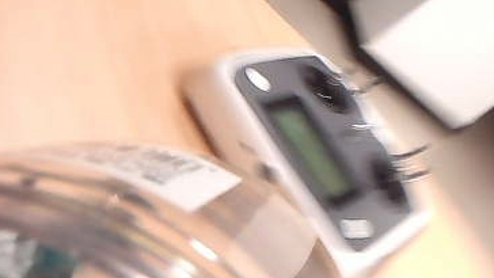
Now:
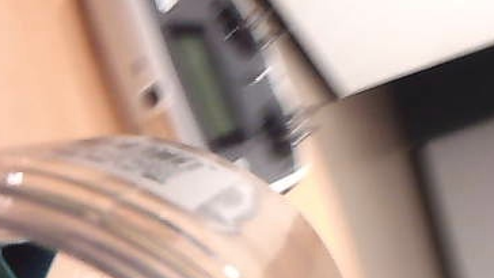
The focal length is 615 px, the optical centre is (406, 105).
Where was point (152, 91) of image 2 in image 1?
[263, 166]
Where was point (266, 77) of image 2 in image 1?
[366, 126]
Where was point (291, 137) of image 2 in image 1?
[401, 178]
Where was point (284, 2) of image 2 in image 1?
[379, 52]
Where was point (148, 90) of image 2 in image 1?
[259, 166]
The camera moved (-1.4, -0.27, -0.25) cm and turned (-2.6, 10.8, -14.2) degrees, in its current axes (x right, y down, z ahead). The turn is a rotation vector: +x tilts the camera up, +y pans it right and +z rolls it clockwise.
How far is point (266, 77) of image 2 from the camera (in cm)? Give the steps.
Match in image 1: (366, 126)
Lens distortion: small
With the camera's turn undone = (366, 126) rotated by (2.6, -10.8, 14.2) degrees = (247, 73)
Shift in x = 247 - 266 = -19 px
Pixels from centre = 247 - 406 = -159 px
Depth = (focal length × move right - pixels from centre × move ahead) / shift = (615 × (-1.4) - (-159) × (-0.25)) / (-19) = (-861 - 39.75) / (-19) = -900.75 / (-19) = 47.4 cm
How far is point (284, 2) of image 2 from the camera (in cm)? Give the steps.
Match in image 1: (379, 52)
Lens distortion: small
With the camera's turn undone = (379, 52) rotated by (2.6, -10.8, 14.2) degrees = (279, 3)
Shift in x = 279 - 284 = -5 px, too small to triangulate
Estimated depth ≈ 313.8 cm
